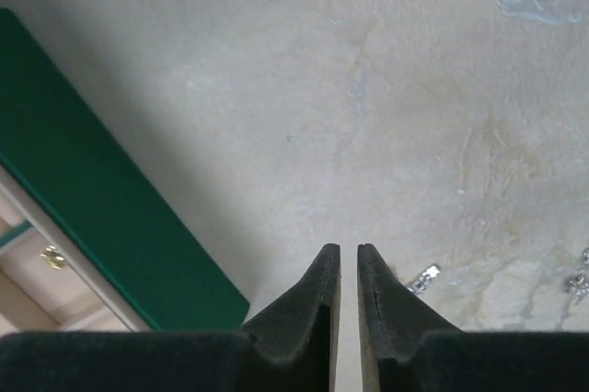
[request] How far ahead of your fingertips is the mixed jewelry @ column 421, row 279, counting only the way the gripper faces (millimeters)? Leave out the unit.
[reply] 32
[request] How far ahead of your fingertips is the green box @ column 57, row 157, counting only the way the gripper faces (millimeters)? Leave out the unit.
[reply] 41
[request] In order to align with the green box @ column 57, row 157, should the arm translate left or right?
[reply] left
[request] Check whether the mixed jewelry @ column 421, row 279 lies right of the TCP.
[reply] Yes
